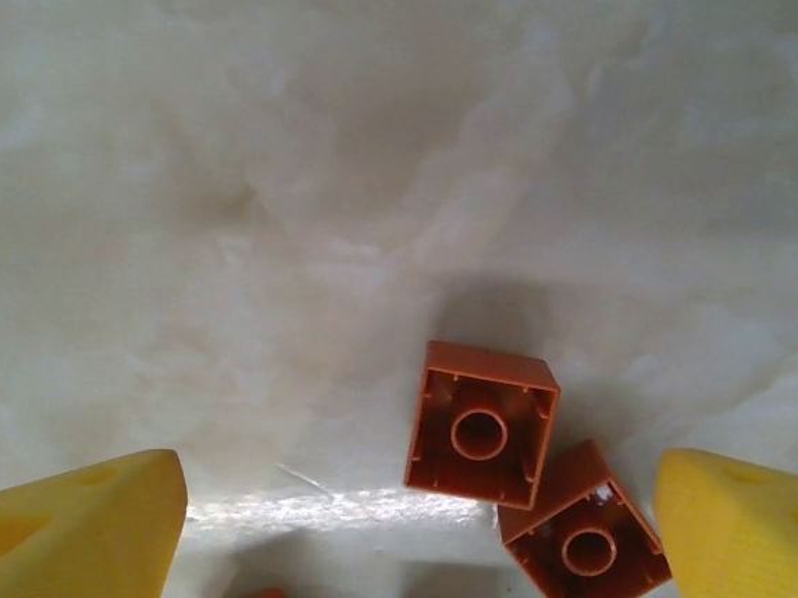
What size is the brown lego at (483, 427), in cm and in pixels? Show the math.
True size ≈ 3.5 cm
Opposite edges: (471, 497), (496, 353)
Size in the image = √((496 − 471)² + (497 − 353)²) = 146 px
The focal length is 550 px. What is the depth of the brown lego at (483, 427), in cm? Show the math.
Distance = focal length × true size ÷ size in the image = 550 × 3.5 ÷ 146 = 13.2 cm
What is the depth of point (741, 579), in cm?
7.1
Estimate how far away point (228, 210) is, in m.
0.14
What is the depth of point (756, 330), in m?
0.14
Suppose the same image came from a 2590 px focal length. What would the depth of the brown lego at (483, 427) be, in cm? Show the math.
Distance = focal length × true size ÷ size in the image = 2590 × 3.5 ÷ 146 = 62.1 cm
